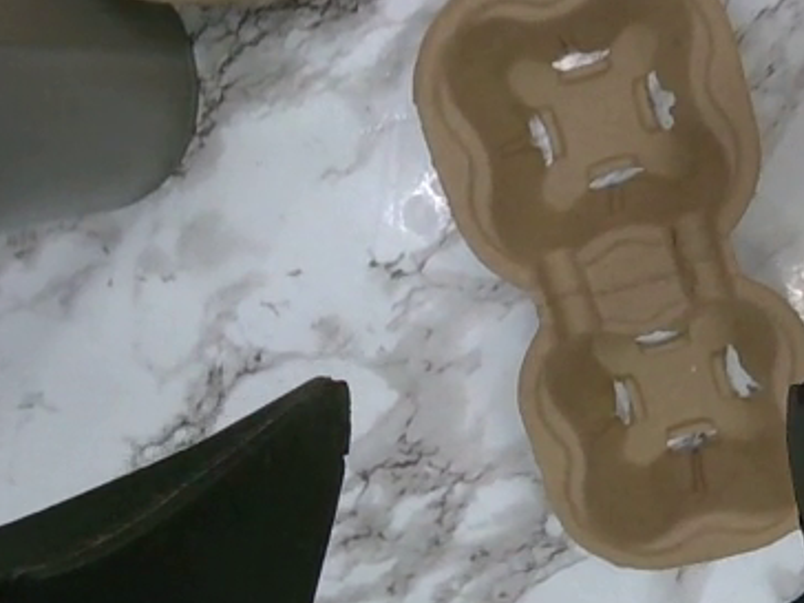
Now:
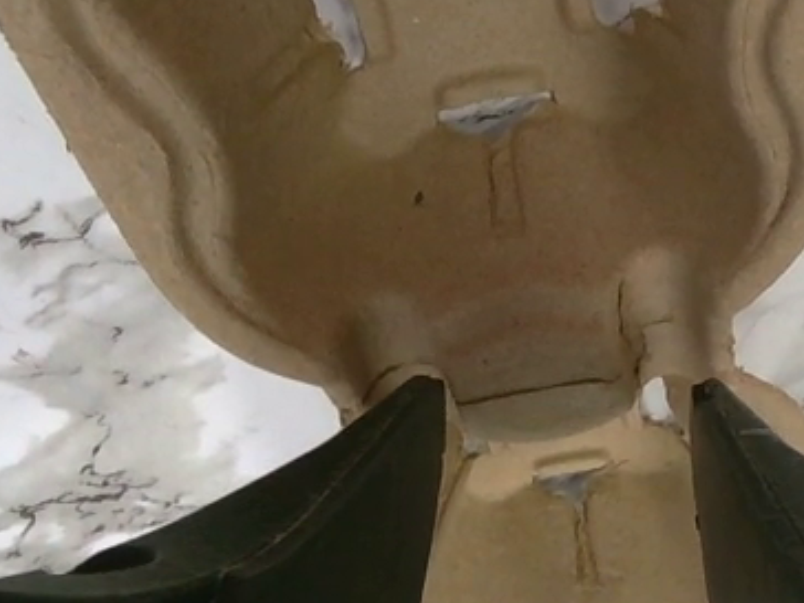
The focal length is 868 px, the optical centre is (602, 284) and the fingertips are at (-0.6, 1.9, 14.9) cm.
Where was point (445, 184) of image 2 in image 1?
[590, 209]
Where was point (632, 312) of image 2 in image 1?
[683, 249]
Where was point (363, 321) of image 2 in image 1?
[547, 263]
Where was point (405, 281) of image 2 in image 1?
[567, 235]
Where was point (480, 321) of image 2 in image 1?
[602, 246]
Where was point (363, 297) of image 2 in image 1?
[548, 252]
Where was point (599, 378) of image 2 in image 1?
[665, 275]
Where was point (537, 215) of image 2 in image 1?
[630, 203]
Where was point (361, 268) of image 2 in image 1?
[548, 242]
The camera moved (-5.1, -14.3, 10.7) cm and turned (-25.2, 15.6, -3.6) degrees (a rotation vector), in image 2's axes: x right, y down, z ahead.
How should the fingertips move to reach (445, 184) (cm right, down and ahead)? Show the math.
Match in image 1: (590, 209)
Lens distortion: small
Without the rotation = (590, 209) rotated by (25.2, -15.6, 3.6) degrees = (341, -246)
Parallax in y = -246 - 184 = -430 px
Pixels from centre = -246 - 284 = -530 px
Depth = (focal length · move down - pixels from centre · move ahead) / parallax = (868 · (-14.3) - (-530) · 10.7) / (-430) = (-12412.4 - (-5671)) / (-430) = -6741.4 / (-430) = 15.7 cm
Right of the camera = (x - centre x) · depth / focal length = (445 - 602) · 15.7 / 868 = -2.8 cm
Down from the camera = (y - centre y) · depth / focal length = (184 - 284) · 15.7 / 868 = -1.8 cm
Offset = (right, down, depth) - fingertips = (-2.8, -1.8, 15.7) - (-0.6, 1.9, 14.9) = (-2.2, -3.7, 0.8) cm
Would closing now pinch that exact spot? no
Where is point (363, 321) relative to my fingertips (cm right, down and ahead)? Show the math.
Match in image 1: (547, 263)
Lens distortion: small
Without the rotation = (547, 263) rotated by (25.2, -15.6, 3.6) degrees = (288, -180)
Parallax in y = -180 - 321 = -501 px
Pixels from centre = -180 - 284 = -464 px
Depth = (focal length · move down - pixels from centre · move ahead) / parallax = (868 · (-14.3) - (-464) · 10.7) / (-501) = (-12412.4 - (-4964.8)) / (-501) = -7447.6 / (-501) = 14.9 cm
Right of the camera = (x - centre x) · depth / focal length = (363 - 602) · 14.9 / 868 = -4.1 cm
Down from the camera = (y - centre y) · depth / focal length = (321 - 284) · 14.9 / 868 = 0.6 cm
Offset = (right, down, depth) - fingertips = (-4.1, 0.6, 14.9) - (-0.6, 1.9, 14.9) = (-3.5, -1.3, 0.0) cm
Would closing now pinch that exact spot? maybe
